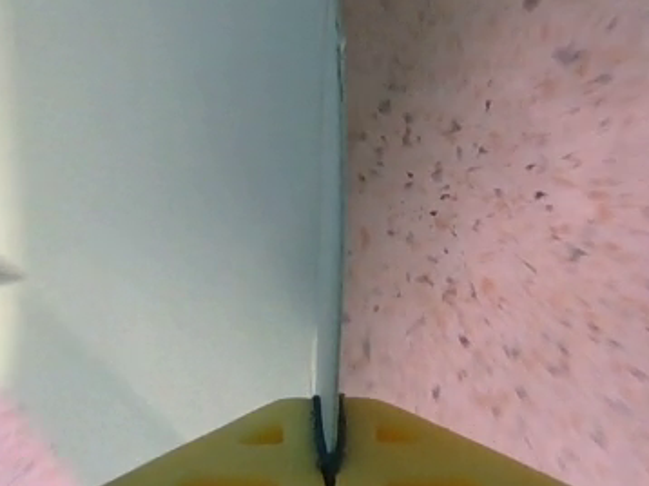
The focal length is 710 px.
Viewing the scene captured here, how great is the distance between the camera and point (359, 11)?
175mm

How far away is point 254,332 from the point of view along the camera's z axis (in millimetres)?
195

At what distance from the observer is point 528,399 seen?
16.8 cm

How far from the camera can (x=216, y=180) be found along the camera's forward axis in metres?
0.196

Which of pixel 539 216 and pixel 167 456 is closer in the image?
pixel 167 456

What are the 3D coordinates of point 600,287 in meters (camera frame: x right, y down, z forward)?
(0.061, 0.010, 0.159)

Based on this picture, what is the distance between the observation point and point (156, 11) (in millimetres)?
199

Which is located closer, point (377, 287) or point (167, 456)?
point (167, 456)

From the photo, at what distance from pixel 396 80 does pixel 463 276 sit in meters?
0.051

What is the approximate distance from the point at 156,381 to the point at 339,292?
6.5 centimetres

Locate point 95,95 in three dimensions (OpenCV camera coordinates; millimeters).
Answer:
(-69, -44, 210)

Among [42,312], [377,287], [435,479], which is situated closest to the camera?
[435,479]

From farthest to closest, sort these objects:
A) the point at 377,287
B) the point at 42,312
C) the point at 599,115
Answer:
the point at 42,312 → the point at 377,287 → the point at 599,115

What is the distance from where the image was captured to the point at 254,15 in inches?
7.35

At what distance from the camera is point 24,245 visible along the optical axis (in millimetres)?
225

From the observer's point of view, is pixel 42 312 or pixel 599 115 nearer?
pixel 599 115

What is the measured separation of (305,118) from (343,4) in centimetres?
3.1

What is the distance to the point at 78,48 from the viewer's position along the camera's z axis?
0.211 meters

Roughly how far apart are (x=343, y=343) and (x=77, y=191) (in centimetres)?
9.5

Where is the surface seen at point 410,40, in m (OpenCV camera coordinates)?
(0.021, -0.050, 0.171)

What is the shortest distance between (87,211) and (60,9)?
0.063 m

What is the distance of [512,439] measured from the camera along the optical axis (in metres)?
0.170

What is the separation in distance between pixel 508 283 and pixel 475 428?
3.6cm
